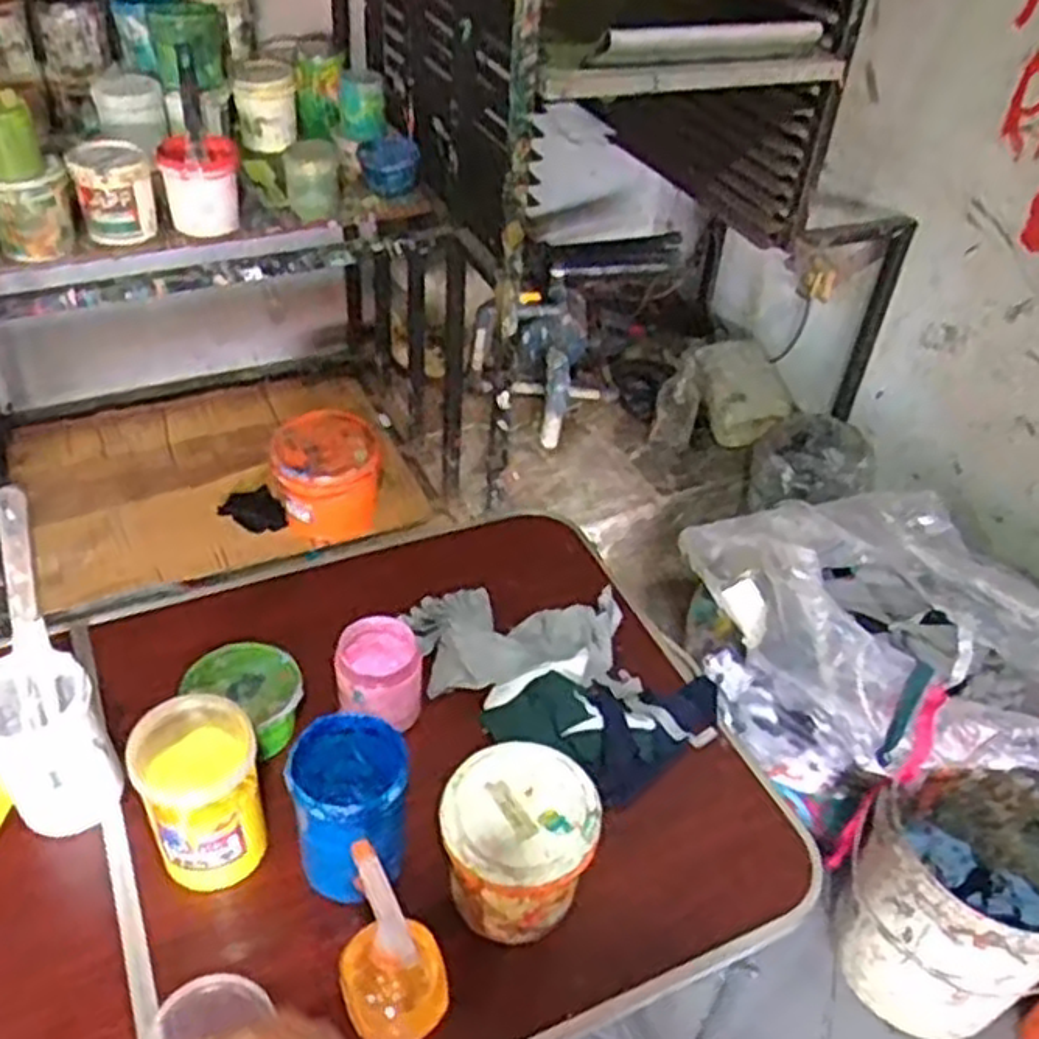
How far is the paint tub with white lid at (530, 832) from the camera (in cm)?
81.6
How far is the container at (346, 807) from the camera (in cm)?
81.8
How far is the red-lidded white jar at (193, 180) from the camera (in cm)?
161.1
